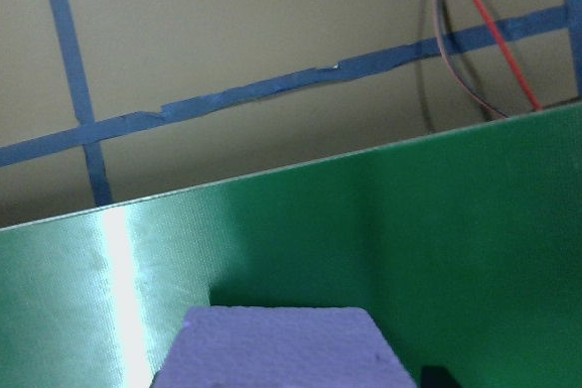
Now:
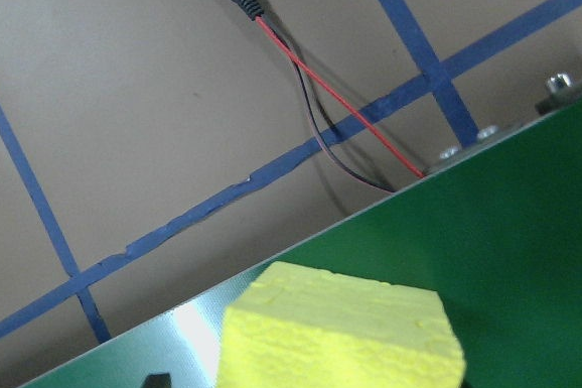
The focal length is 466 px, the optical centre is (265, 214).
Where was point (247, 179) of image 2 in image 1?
[334, 66]
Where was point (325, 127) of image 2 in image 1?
[442, 32]
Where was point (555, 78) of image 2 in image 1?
out of view
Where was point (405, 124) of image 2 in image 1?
[529, 55]
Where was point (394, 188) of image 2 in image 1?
[494, 121]
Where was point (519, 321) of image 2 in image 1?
out of view
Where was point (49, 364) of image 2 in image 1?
[26, 220]
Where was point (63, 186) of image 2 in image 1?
[101, 13]
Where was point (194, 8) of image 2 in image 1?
out of view
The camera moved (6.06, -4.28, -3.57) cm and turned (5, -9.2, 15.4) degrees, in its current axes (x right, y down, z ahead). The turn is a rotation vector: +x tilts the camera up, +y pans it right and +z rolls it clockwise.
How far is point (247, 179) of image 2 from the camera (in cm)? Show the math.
In image 1: (334, 66)
Lens distortion: small
With the camera's turn undone = (334, 66) rotated by (-5, 9.2, -15.4) degrees = (372, 83)
Disparity in x = 372 - 247 = 125 px
Pixels from centre = 372 - 265 = 107 px
Depth = (focal length × move right - pixels from centre × move ahead) / disparity = (466 × 6.06 - 107 × (-3.57)) / 125 = (2823.96 - (-381.99)) / 125 = 3205.95 / 125 = 25.6 cm
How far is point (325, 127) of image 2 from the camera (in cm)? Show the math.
In image 1: (442, 32)
Lens distortion: small
With the camera's turn undone = (442, 32) rotated by (-5, 9.2, -15.4) degrees = (472, 15)
Disparity in x = 472 - 325 = 147 px
Pixels from centre = 472 - 265 = 207 px
Depth = (focal length × move right - pixels from centre × move ahead) / disparity = (466 × 6.06 - 207 × (-3.57)) / 147 = (2823.96 - (-738.99)) / 147 = 3562.95 / 147 = 24.2 cm
